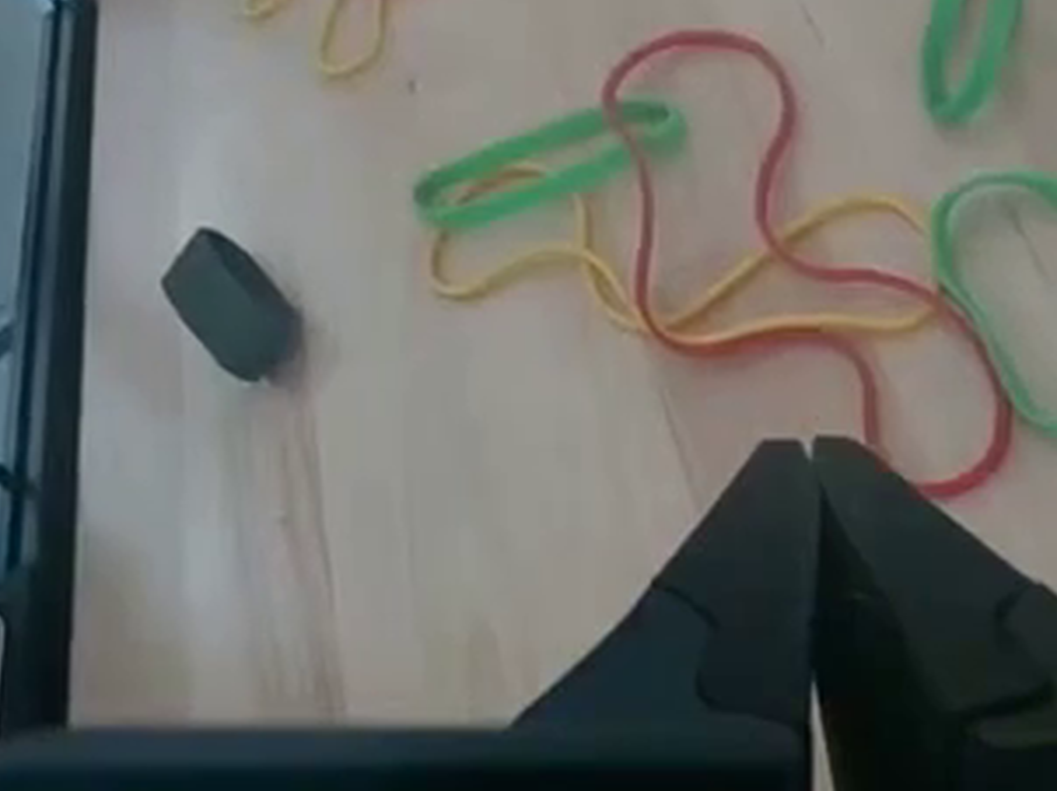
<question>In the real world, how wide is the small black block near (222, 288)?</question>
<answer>2.3 centimeters</answer>
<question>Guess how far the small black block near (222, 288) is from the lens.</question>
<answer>31.5 centimeters</answer>
